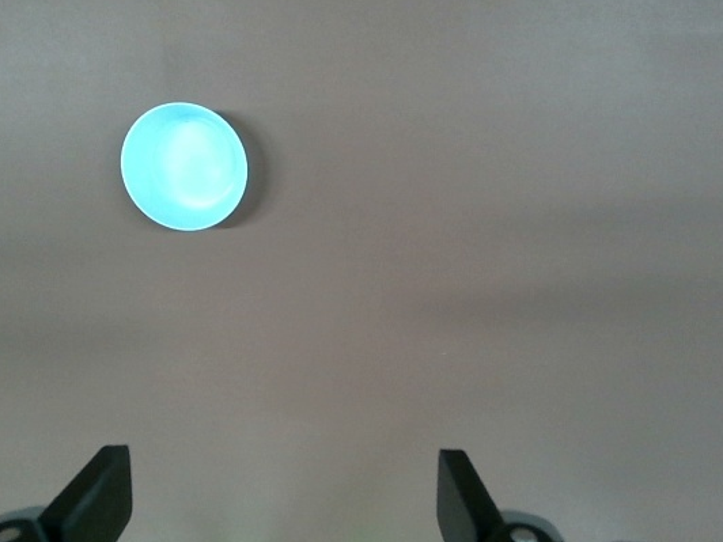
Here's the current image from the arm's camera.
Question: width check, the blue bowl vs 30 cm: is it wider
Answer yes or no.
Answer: No.

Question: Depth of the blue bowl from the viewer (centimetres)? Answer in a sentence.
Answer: The distance from the camera to the blue bowl comes out to 53.2 cm.

